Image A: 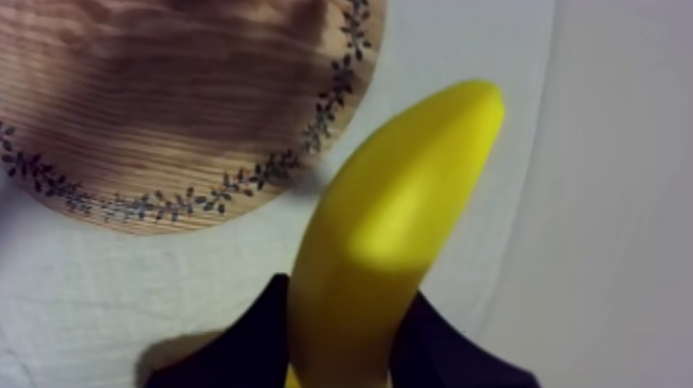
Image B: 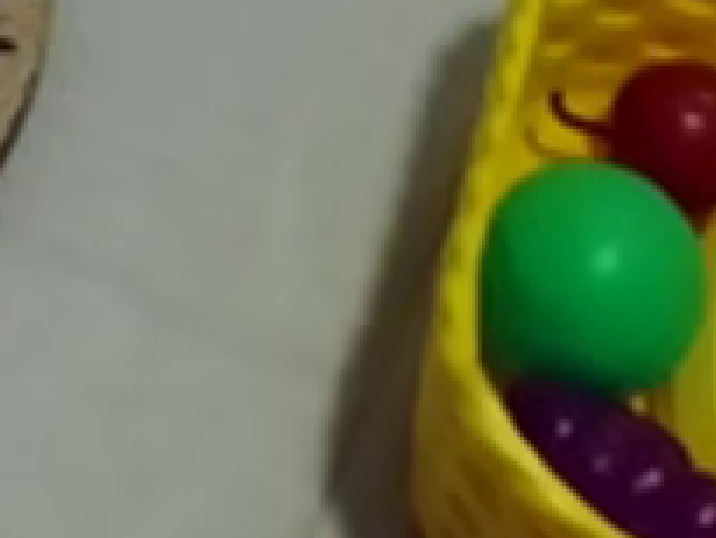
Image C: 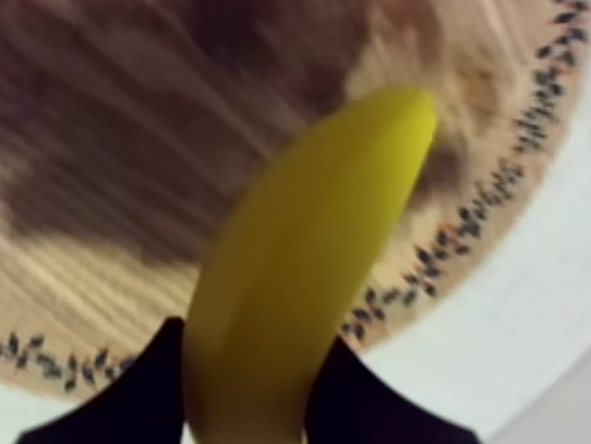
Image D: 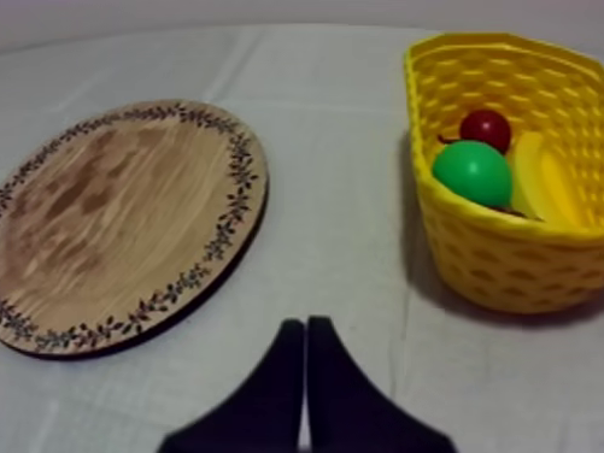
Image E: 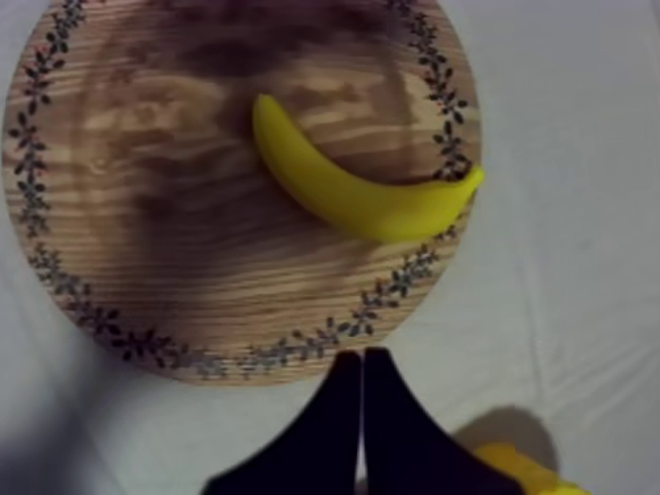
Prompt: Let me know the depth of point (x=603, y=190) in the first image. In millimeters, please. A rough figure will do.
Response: Roughly 362 millimeters

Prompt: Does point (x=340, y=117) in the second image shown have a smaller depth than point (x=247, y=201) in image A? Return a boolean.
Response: False

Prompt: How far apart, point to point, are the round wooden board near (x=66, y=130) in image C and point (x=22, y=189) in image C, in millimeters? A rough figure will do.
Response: Roughly 25 millimeters

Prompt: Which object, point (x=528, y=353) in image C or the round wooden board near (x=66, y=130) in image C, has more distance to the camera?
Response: Point (x=528, y=353) in image C

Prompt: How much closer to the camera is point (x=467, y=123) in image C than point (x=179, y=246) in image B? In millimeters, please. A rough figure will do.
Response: 198 millimeters

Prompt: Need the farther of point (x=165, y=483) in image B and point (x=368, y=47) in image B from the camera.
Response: Point (x=368, y=47) in image B

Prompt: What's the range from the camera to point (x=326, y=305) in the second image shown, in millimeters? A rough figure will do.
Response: Roughly 371 millimeters

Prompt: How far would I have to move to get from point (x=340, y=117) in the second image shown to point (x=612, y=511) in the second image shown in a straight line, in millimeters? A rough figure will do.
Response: Roughly 153 millimeters

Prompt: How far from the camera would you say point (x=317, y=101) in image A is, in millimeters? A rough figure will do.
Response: Roughly 287 millimeters

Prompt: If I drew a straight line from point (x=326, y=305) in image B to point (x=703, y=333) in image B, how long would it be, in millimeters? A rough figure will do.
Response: Roughly 110 millimeters

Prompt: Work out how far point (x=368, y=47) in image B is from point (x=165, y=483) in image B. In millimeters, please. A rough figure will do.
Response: Roughly 156 millimeters

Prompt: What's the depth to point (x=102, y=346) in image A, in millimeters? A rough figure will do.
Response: Roughly 291 millimeters

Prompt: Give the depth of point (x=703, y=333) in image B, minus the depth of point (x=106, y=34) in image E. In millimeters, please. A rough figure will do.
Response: 119 millimeters

